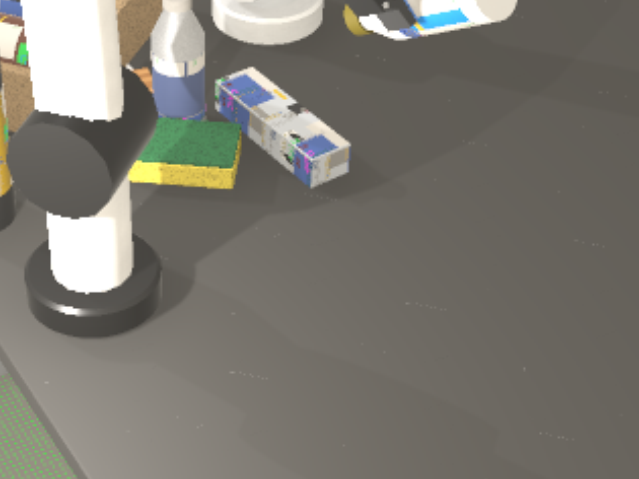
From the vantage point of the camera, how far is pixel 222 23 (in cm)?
178.0

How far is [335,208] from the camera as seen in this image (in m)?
1.546

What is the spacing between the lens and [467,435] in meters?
1.311

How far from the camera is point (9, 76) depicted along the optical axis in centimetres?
157.8

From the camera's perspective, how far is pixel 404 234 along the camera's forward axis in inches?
59.75

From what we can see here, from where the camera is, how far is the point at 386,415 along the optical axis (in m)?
1.325

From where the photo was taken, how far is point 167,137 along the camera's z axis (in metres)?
1.573

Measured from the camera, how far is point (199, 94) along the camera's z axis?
160.7cm

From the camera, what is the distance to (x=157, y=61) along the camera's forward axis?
157.8 centimetres
